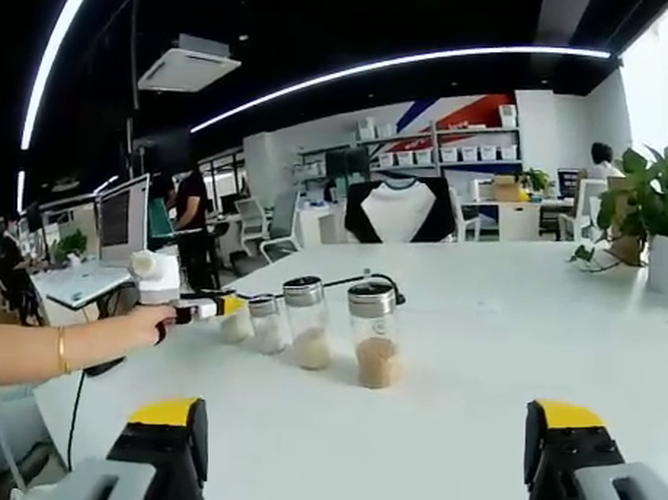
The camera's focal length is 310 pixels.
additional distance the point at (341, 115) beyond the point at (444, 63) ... 1.52 meters
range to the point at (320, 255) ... 1.13 meters
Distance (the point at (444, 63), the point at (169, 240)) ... 4.27 meters
